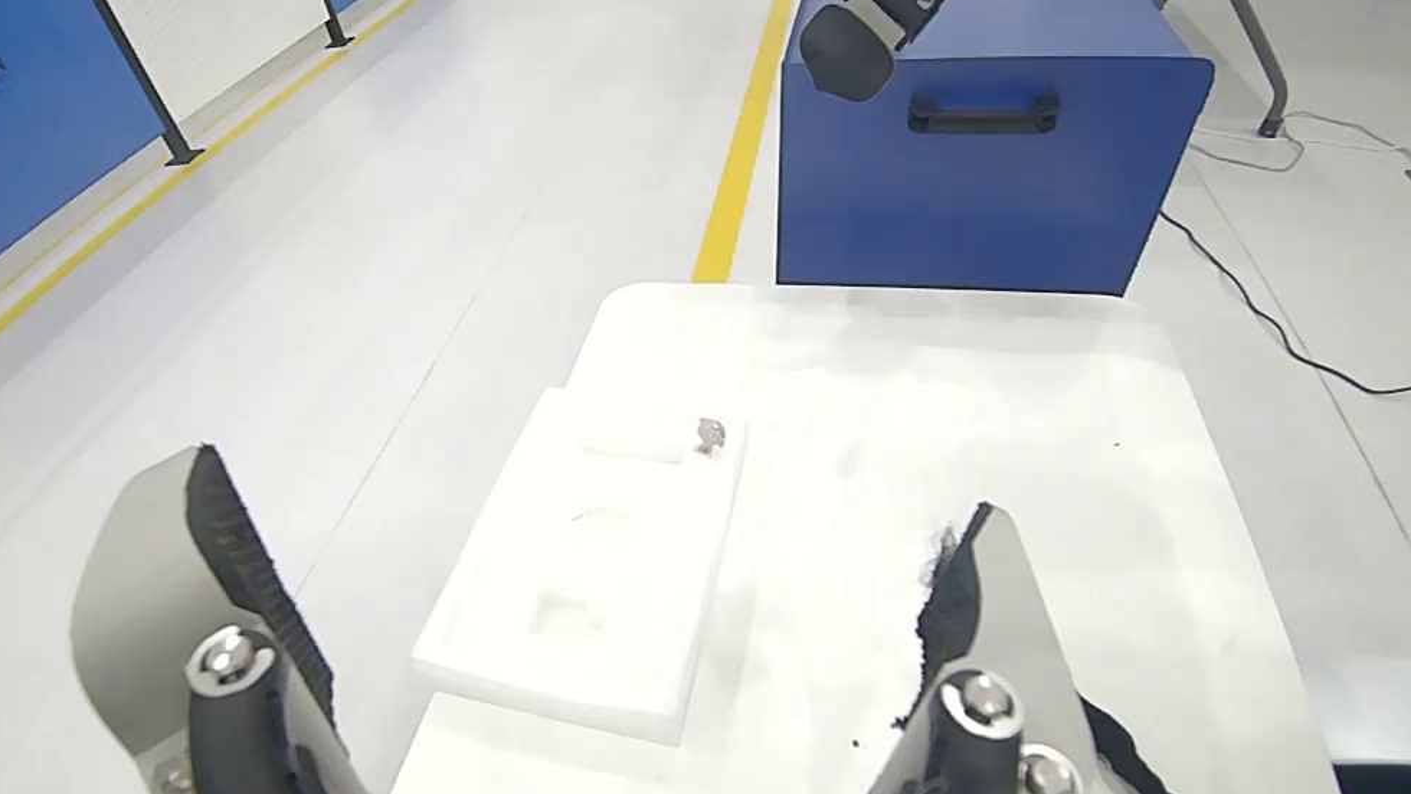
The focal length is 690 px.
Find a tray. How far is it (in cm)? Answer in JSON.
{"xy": [598, 653], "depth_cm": 48.9}
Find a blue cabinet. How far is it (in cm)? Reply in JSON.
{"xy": [984, 176], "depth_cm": 72.2}
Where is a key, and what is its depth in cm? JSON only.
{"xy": [707, 434], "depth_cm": 61.6}
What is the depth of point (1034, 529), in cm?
54.4
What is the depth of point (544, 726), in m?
0.492
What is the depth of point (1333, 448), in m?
1.242
